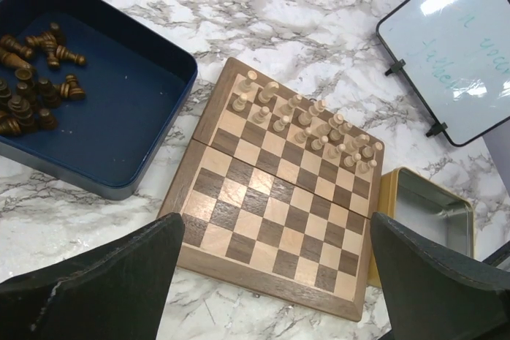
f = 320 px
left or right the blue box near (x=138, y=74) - Left.
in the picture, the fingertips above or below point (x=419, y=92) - Below.
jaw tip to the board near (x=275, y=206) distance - 0.259m.
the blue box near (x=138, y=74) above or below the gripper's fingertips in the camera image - Above.
